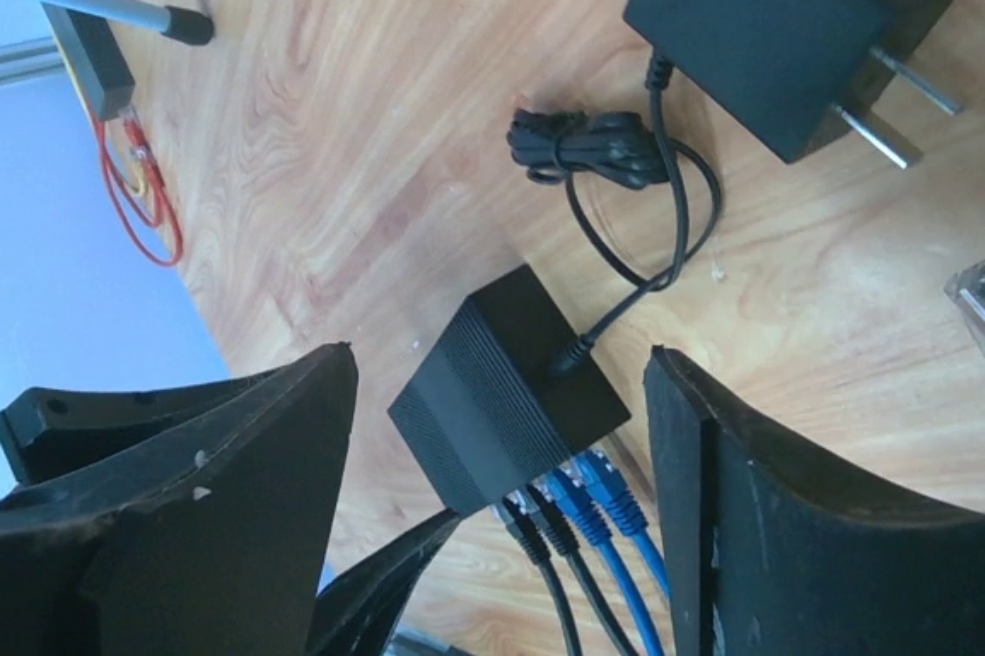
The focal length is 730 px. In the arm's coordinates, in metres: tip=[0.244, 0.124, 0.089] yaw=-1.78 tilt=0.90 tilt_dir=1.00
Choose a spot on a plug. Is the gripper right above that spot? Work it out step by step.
Plug: pixel (786, 4)
Where the gripper would land: (724, 232)
Error right in the picture ~ 0.022 m
Error up in the picture ~ 0.066 m
Picture right, in the arm's axes = (cos(yaw), sin(yaw)) = (cos(-1.78), sin(-1.78)) = (-0.208, -0.978)
Picture up, in the arm's axes = (-sin(yaw), cos(yaw)) = (0.978, -0.208)
Move = error right * picture right + error up * picture up = 0.022 * (-0.208, -0.978) + 0.066 * (0.978, -0.208) = (0.060, -0.035) m
Target = tip + move = (0.244, 0.124) + (0.060, -0.035) = (0.304, 0.089) m
Distance to move = sqrt(0.060**2 + (-0.035)**2) = 0.069 m
Lined up (within 0.02 m)? 0.069 >= 0.02, so no
